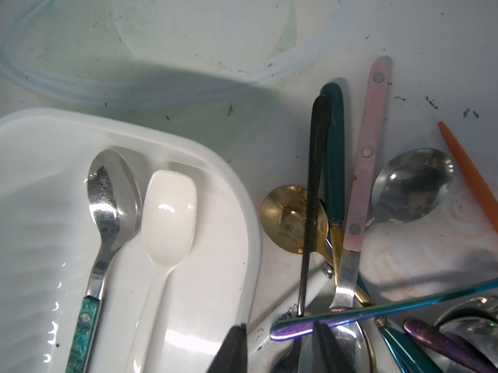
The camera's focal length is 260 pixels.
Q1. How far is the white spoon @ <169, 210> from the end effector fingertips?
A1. 0.109 meters

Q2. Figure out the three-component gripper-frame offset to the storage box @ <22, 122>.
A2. 0.132 meters left, then 0.056 meters up, then 0.071 meters forward

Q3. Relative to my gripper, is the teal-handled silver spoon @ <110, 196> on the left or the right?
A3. left

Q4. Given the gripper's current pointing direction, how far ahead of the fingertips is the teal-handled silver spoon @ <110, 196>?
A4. 0.078 meters

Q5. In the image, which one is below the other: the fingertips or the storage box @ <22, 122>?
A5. the fingertips

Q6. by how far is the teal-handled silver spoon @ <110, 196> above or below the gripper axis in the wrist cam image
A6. 0.011 meters up

